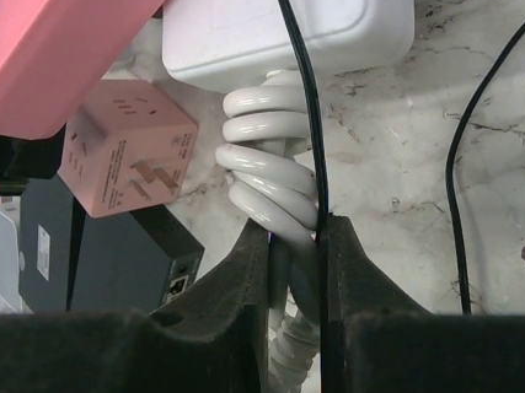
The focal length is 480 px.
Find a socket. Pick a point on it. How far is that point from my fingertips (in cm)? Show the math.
Where the fingertips would meet: at (309, 228), depth ≈ 14.9 cm
Socket: at (129, 138), depth ≈ 26.1 cm
Forward = object depth - fingertip depth = 26.1 - 14.9 = 11.2 cm
Right of the fingertips ≈ -10.2 cm
Down from the fingertips ≈ -3.4 cm
Total distance = sqrt(forward^2 + right^2 + down^2) = sqrt(11.2^2 + (-10.2)^2 + (-3.4)^2) = 15.5 cm
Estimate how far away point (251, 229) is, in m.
0.128
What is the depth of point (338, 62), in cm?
13.4
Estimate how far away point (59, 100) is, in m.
0.162
